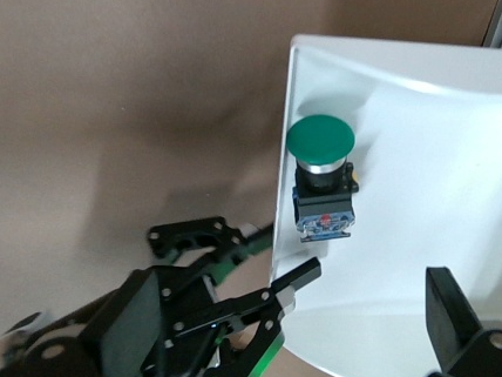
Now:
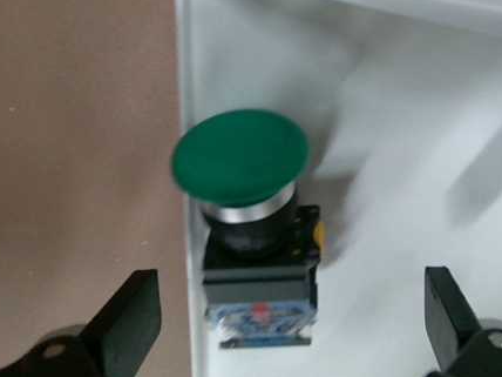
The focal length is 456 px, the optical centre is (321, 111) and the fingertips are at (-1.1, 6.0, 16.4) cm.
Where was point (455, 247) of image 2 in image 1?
[424, 181]
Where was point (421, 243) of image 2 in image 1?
[406, 181]
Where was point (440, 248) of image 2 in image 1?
[416, 183]
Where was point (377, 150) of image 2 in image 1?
[383, 132]
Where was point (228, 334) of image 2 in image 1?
[307, 233]
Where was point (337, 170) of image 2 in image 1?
[362, 142]
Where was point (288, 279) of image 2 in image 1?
[341, 200]
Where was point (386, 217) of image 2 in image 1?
[385, 166]
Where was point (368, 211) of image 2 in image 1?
[378, 164]
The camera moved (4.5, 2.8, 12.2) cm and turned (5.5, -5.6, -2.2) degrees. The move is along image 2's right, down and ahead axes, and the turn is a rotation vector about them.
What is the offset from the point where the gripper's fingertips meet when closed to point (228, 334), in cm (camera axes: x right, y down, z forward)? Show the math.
Same point in image 1: (307, 233)
Lens distortion: small
Corrected for the turn = (307, 233) rotated by (-5.5, 5.6, 2.2) degrees = (346, 282)
Disparity in x = 346 − 228 = 118 px
Pixels from centre = 346 − 321 = 25 px
Depth = (focal length × move right − pixels from centre × move ahead) ÷ disparity = (456 × 4.5 − 25 × 12.2) ÷ 118 = (2052 − 305) ÷ 118 = 1747 ÷ 118 = 14.8 cm
Right of the camera ≈ -3.1 cm
Down from the camera ≈ 7.3 cm
From the fingertips = (right, down, depth) − fingertips = (-3.1, 7.3, 14.8) − (-1.1, 6.0, 16.4) = (-2.0, 1.3, -1.6) cm
Between the fingers? maybe
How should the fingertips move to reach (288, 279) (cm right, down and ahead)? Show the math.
Same point in image 1: (341, 200)
Lens distortion: small
Corrected for the turn = (341, 200) rotated by (-5.5, 5.6, 2.2) degrees = (383, 249)
Disparity in x = 383 − 288 = 95 px
Pixels from centre = 383 − 321 = 62 px
Depth = (focal length × move right − pixels from centre × move ahead) ÷ disparity = (456 × 4.5 − 62 × 12.2) ÷ 95 = (2052 − 756.4) ÷ 95 = 1295.6 ÷ 95 = 13.6 cm
Right of the camera = (x − centre x) × depth ÷ focal length = (288 − 321) × 13.6 ÷ 456 = -1.0 cm
Down from the camera = (y − centre y) × depth ÷ focal length = (279 − 111) × 13.6 ÷ 456 = 5.0 cm
From the fingertips = (right, down, depth) − fingertips = (-1.0, 5.0, 13.6) − (-1.1, 6.0, 16.4) = (0.1, -1.0, -2.8) cm
Between the fingers? maybe
